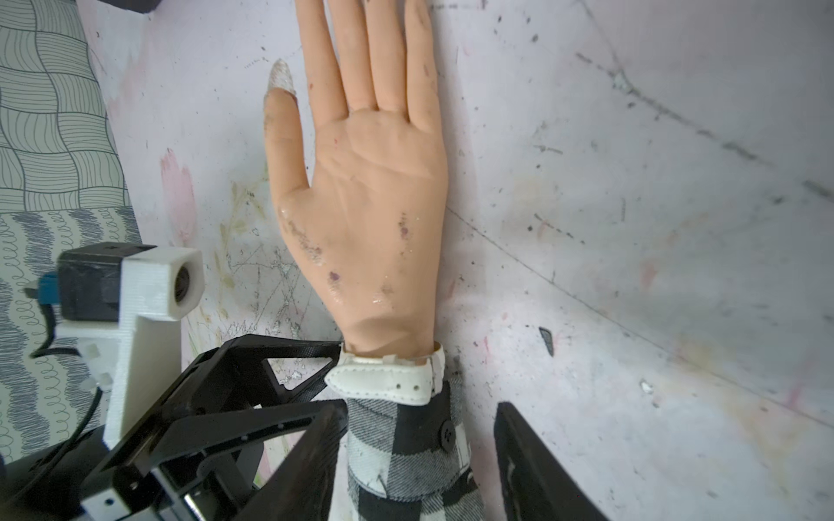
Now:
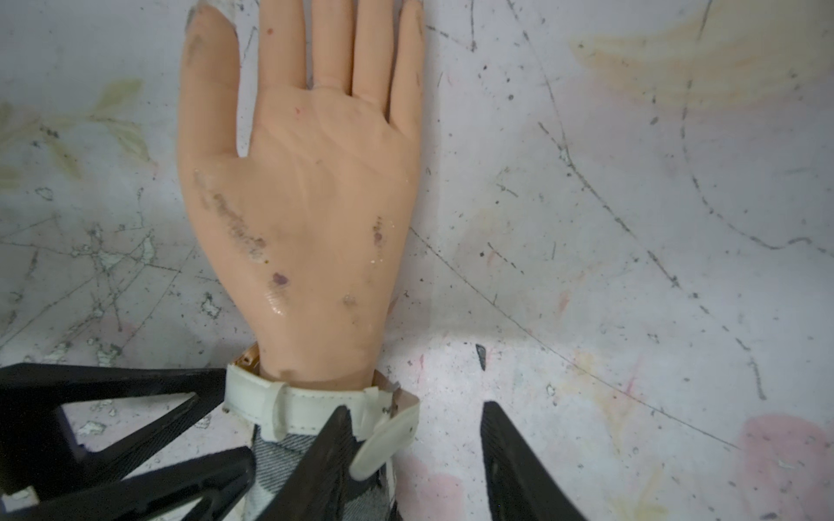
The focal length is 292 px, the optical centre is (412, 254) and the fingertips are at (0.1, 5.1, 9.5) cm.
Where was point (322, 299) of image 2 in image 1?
[366, 289]
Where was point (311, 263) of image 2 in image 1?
[354, 261]
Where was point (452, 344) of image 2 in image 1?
[513, 327]
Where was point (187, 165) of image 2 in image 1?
[275, 205]
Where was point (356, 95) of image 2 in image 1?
[380, 108]
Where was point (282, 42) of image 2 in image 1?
[319, 90]
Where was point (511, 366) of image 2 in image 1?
[585, 354]
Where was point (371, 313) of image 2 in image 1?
[407, 298]
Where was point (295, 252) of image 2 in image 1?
[342, 254]
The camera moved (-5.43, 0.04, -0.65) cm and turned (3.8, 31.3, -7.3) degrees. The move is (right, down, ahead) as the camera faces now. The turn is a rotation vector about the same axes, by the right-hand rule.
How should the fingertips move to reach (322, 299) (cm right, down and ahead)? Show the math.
Same point in image 1: (366, 289)
Lens distortion: small
Without the rotation = (366, 289) rotated by (-3.8, -31.3, 7.3) degrees = (156, 302)
Parallax in x = 156 − 322 = -166 px
Pixels from centre = 156 − 412 = -256 px
Depth = (focal length × move right − pixels from centre × move ahead) ÷ parallax = (292 × (-5.43) − (-256) × (-0.65)) ÷ (-166) = (-1585.56 − 166.4) ÷ (-166) = -1751.96 ÷ (-166) = 10.6 cm
Right of the camera = (x − centre x) × depth ÷ focal length = (322 − 412) × 10.6 ÷ 292 = -3.3 cm
Down from the camera = (y − centre y) × depth ÷ focal length = (299 − 254) × 10.6 ÷ 292 = 1.6 cm
From the fingertips = (right, down, depth) − fingertips = (-3.3, 1.6, 10.6) − (0.1, 5.1, 9.5) = (-3.4, -3.5, 1.1) cm
Between the fingers? no
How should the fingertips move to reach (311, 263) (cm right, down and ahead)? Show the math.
Same point in image 1: (354, 261)
Lens distortion: small
Without the rotation = (354, 261) rotated by (-3.8, -31.3, 7.3) degrees = (142, 264)
Parallax in x = 142 − 311 = -169 px
Pixels from centre = 142 − 412 = -270 px
Depth = (focal length × move right − pixels from centre × move ahead) ÷ parallax = (292 × (-5.43) − (-270) × (-0.65)) ÷ (-169) = (-1585.56 − 175.5) ÷ (-169) = -1761.06 ÷ (-169) = 10.4 cm
Right of the camera = (x − centre x) × depth ÷ focal length = (311 − 412) × 10.4 ÷ 292 = -3.6 cm
Down from the camera = (y − centre y) × depth ÷ focal length = (263 − 254) × 10.4 ÷ 292 = 0.3 cm
From the fingertips = (right, down, depth) − fingertips = (-3.6, 0.3, 10.4) − (0.1, 5.1, 9.5) = (-3.7, -4.8, 0.9) cm
Between the fingers? no
